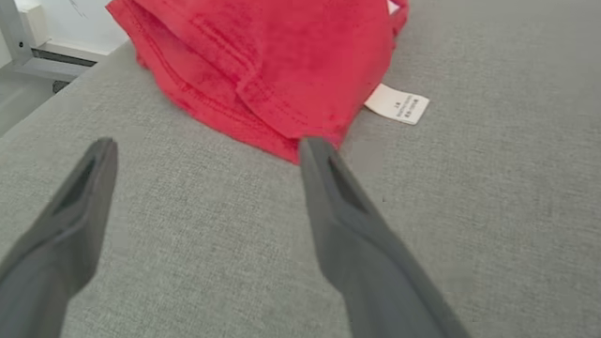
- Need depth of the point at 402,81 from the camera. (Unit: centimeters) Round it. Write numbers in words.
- Thirty-two centimetres.
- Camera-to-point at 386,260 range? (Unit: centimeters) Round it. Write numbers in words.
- Eight centimetres.
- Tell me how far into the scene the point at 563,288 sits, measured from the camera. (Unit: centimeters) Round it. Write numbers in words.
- Twenty-two centimetres.
